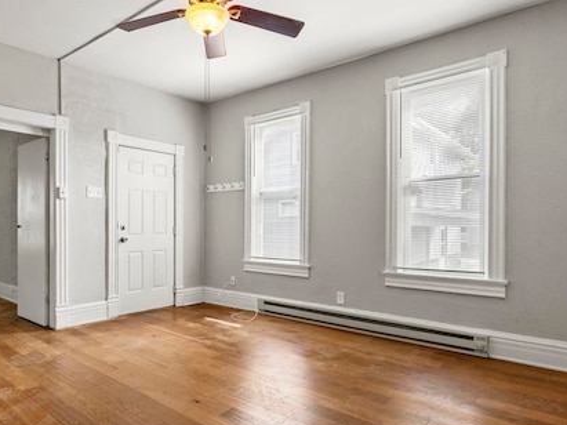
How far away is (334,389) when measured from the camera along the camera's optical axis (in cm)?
275

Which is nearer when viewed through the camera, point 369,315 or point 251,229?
point 369,315

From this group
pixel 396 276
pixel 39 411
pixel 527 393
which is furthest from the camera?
pixel 396 276

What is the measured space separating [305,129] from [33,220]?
131 inches

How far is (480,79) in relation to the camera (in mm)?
3728

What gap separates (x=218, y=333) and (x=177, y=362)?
924 millimetres

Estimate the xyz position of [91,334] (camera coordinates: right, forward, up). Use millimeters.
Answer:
(-1986, 3971, -1262)

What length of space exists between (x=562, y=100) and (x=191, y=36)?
3147 millimetres

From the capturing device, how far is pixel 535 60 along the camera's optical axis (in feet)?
11.3

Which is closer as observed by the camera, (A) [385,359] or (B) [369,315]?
(A) [385,359]

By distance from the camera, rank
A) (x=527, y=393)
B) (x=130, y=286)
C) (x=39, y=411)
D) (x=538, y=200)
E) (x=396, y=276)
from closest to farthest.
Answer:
(x=39, y=411) < (x=527, y=393) < (x=538, y=200) < (x=396, y=276) < (x=130, y=286)

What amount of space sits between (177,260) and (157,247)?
0.36 m

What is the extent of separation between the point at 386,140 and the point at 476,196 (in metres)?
1.00

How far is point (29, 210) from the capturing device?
14.8ft

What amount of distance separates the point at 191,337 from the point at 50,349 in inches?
50.5

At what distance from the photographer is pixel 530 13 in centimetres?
347

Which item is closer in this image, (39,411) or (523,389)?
(39,411)

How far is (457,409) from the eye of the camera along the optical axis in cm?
252

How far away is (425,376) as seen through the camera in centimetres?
306

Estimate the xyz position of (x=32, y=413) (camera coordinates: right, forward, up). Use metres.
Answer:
(-1.50, 2.25, -1.20)

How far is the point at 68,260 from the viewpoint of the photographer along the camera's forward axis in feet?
14.0

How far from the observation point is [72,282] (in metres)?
4.29

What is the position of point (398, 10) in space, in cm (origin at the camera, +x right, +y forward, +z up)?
(92, 345, 165)
